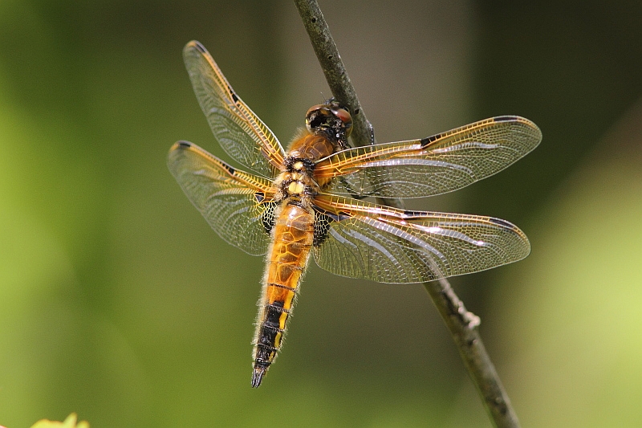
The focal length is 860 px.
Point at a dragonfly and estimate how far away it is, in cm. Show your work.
Position in the image: (335, 198)
Endpoints: (174, 176), (521, 230)
Span in the image = sqrt((521 - 174)**2 + (230 - 176)**2) = 351 px
Physical span ~ 5.4 cm
Distance from the camera = focal length * physical span / span in the image = 860 * 5.4 / 351 = 13.2 cm
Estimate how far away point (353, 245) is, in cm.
13.3
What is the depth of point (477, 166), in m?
0.129
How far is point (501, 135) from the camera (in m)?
0.127
